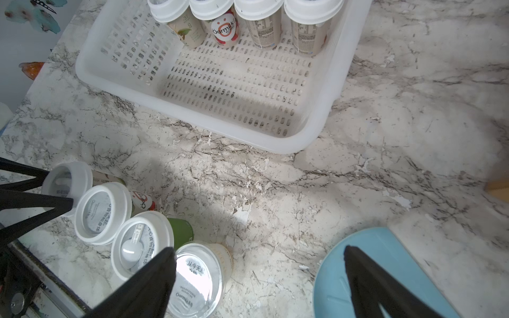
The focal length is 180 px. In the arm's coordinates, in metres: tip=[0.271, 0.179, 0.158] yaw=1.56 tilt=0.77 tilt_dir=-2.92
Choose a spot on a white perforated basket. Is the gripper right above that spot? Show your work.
White perforated basket: at (220, 129)
Where the gripper would land: (281, 231)
Offset right in the image ≈ -0.047 m
Offset up in the image ≈ 0.095 m
Image right, in the arm's axes = (cos(yaw), sin(yaw)) = (cos(1.56), sin(1.56)) = (0.011, 1.000)
Image up, in the arm's axes = (-sin(yaw), cos(yaw)) = (-1.000, 0.011)
Move = offset right × image right + offset up × image up = -0.047 × (0.011, 1.000) + 0.095 × (-1.000, 0.011) = (-0.096, -0.046) m
Target = tip + move = (0.271, 0.179) + (-0.096, -0.046) = (0.175, 0.133) m
Distance to move = √((-0.096)² + (-0.046)²) = 0.106 m
Lined up (within 0.02 m)? 0.106 ≥ 0.02, so no
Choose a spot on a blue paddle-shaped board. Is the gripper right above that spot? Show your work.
Blue paddle-shaped board: at (400, 264)
Where the gripper would land: (281, 231)
Offset right in the image ≈ 0.132 m
Offset up in the image ≈ -0.028 m
Image right, in the arm's axes = (cos(yaw), sin(yaw)) = (cos(1.56), sin(1.56)) = (0.011, 1.000)
Image up, in the arm's axes = (-sin(yaw), cos(yaw)) = (-1.000, 0.011)
Move = offset right × image right + offset up × image up = 0.132 × (0.011, 1.000) + (-0.028) × (-1.000, 0.011) = (0.029, 0.132) m
Target = tip + move = (0.271, 0.179) + (0.029, 0.132) = (0.300, 0.311) m
Distance to move = √(0.029² + 0.132²) = 0.135 m
Lined up (within 0.02 m)? 0.135 ≥ 0.02, so no
